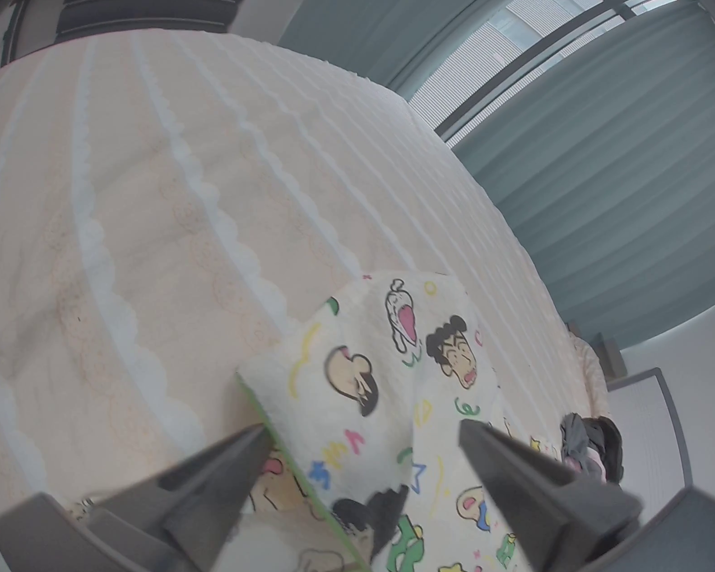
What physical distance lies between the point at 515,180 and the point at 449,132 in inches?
19.16

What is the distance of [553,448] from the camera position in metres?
0.266

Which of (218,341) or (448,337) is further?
(448,337)

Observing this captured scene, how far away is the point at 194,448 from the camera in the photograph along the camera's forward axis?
74 millimetres

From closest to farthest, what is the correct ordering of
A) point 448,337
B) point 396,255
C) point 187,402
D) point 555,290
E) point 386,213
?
point 187,402 → point 448,337 → point 396,255 → point 386,213 → point 555,290

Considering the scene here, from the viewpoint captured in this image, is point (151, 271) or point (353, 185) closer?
point (151, 271)

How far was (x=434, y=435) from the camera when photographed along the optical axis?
135mm

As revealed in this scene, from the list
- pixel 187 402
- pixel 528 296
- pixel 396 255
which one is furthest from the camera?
pixel 528 296

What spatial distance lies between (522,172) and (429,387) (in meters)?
1.397

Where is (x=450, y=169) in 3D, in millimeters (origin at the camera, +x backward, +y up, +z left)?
(-667, 371, -286)

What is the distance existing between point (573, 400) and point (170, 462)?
0.877 metres

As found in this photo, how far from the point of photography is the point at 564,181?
2.999 feet

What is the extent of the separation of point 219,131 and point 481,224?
1.942 feet

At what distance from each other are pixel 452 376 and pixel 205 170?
242 millimetres

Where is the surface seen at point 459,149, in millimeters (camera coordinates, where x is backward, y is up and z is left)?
(-1182, 797, -576)

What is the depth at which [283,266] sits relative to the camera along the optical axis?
149 millimetres

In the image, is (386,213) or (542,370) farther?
(542,370)

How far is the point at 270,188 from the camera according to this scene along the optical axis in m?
0.177

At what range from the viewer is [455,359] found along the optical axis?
0.554ft

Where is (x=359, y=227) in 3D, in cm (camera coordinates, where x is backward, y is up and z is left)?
(-22.0, 5.6, -0.2)

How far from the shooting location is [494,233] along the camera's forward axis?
606 millimetres

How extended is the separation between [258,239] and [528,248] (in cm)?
147.7

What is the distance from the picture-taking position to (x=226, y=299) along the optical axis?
0.384 feet
